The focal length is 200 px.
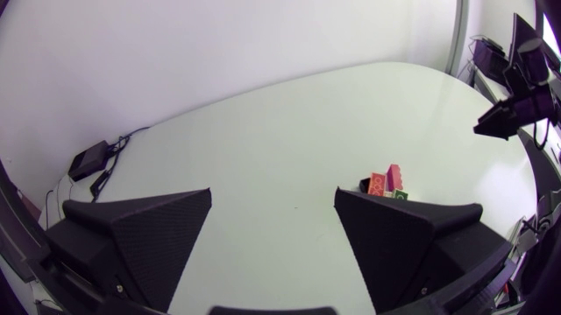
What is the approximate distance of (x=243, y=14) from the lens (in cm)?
53.0

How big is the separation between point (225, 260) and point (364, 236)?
32.7 cm

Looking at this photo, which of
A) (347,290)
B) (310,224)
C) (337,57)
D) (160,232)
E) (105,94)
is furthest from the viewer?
(337,57)

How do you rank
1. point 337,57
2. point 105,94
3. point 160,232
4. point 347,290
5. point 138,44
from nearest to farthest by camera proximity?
1. point 160,232
2. point 347,290
3. point 138,44
4. point 105,94
5. point 337,57

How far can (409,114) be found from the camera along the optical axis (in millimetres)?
512

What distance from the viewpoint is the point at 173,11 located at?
0.452 metres

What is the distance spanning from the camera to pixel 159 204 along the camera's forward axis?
0.064m

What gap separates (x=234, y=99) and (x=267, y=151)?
0.303 metres

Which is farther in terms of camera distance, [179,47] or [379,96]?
[379,96]

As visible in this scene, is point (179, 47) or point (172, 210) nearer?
point (172, 210)

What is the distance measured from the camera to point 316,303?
241 mm

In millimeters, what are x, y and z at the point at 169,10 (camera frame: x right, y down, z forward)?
(-305, -395, 444)

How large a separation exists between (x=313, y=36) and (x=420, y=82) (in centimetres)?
48.8

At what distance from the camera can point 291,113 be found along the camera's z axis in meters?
0.592

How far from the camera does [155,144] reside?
596 millimetres

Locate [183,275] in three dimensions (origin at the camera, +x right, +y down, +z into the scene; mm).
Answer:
(-171, 260, 298)

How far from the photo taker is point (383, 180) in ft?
1.106

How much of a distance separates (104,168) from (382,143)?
3.032 feet

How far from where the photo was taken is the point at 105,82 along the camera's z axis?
50.1cm

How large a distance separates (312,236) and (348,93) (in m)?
0.489

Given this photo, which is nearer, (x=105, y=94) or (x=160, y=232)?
(x=160, y=232)

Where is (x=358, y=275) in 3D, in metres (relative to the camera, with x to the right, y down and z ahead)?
(0.148, 0.227, 0.261)

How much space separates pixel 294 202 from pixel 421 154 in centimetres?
34.8
